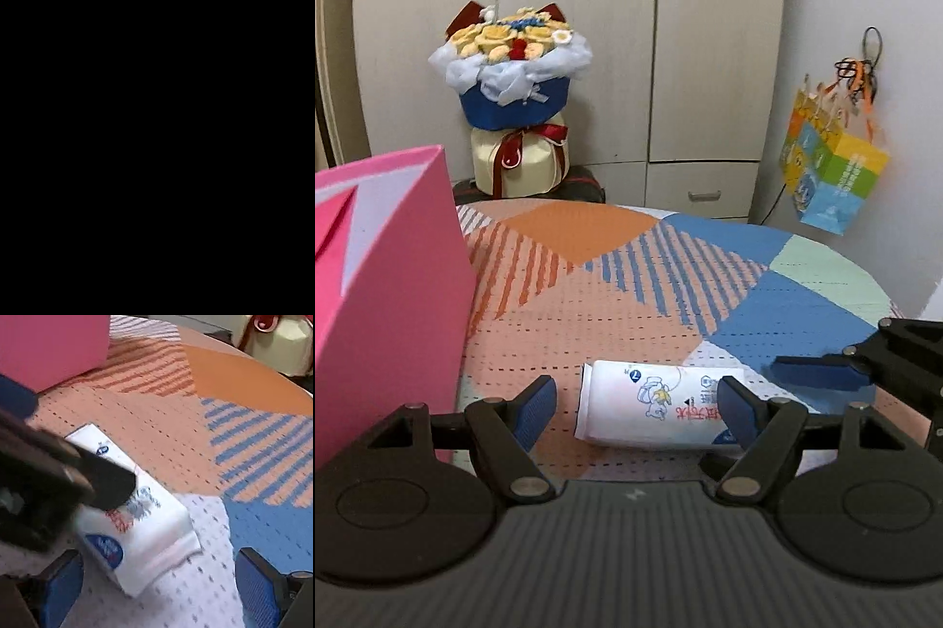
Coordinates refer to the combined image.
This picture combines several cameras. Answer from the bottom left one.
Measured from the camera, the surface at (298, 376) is 687 mm away.
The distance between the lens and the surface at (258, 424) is 298 mm.
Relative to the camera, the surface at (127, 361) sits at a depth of 348 mm.
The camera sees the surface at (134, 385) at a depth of 314 mm.
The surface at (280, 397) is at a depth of 350 mm.
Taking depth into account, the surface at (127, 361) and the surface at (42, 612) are 284 mm apart.
